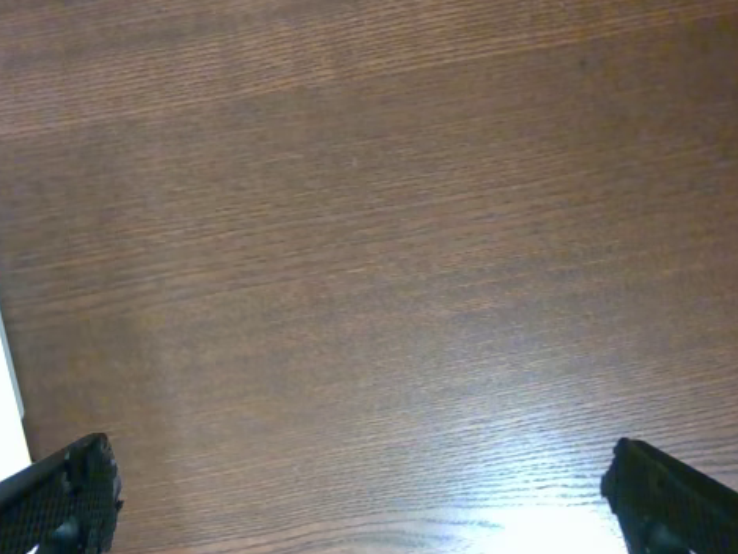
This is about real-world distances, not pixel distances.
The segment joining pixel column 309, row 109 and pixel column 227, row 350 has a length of 0.144 m.
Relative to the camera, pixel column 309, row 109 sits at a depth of 0.287 m.
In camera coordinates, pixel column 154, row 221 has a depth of 0.285 m.
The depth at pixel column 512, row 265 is 0.297 m.
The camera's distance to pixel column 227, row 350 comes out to 0.290 m.
